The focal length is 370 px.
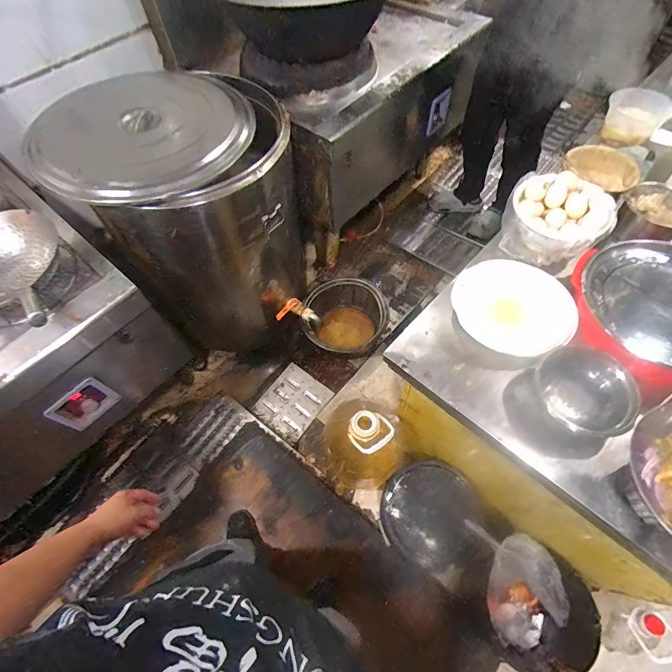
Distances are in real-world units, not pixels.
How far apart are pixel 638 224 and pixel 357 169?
921 millimetres

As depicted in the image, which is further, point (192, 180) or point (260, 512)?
point (260, 512)

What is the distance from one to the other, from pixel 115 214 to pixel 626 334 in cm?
122.7

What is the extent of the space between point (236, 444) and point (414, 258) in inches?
50.72

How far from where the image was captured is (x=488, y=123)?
1.890 meters

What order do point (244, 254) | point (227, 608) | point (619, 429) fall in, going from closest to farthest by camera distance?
point (227, 608)
point (619, 429)
point (244, 254)

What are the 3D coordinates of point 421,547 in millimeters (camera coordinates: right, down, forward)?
(238, 586, 1026)

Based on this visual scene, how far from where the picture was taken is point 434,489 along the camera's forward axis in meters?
1.124

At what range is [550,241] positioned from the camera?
2.693 feet

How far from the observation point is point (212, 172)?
0.982m

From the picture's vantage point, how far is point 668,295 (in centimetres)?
73.9

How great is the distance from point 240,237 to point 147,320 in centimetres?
38.7

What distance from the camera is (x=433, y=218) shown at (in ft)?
6.915

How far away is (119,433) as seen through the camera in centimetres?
151.3

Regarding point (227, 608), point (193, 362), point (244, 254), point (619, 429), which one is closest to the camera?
point (227, 608)

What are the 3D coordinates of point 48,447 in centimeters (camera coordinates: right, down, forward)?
(-81.3, 31.6, 104.4)

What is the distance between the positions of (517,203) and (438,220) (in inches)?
49.46

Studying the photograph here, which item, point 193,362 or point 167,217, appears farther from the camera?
point 193,362

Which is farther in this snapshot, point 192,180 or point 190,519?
point 190,519

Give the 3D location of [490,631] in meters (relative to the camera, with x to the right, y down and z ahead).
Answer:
(0.483, 0.926, 1.158)

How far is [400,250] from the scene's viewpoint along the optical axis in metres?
2.009

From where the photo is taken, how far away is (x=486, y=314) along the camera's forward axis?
82.5 centimetres

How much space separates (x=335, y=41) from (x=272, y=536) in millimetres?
1809
